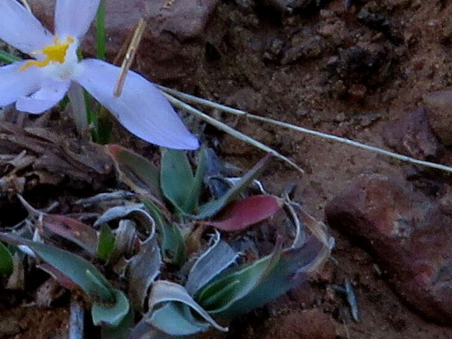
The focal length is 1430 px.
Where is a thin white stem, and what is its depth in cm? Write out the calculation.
Location: (232, 131)
Edges: (166, 94), (303, 170)
Span in pixels = sqrt((303 - 166)^2 + (170 - 94)^2) = 157 px
True span: about 2.8 cm
Depth = focal length * true span / span in pixels = 1430 * 2.8 / 157 = 25.5 cm
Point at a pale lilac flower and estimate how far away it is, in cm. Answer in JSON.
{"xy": [58, 48], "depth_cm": 23.8}
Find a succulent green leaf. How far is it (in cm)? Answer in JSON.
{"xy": [64, 266], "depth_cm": 23.4}
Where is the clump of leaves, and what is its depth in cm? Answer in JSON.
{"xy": [170, 247], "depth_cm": 24.2}
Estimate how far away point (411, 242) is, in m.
0.251
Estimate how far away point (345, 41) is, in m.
0.294
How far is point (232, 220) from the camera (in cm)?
24.3
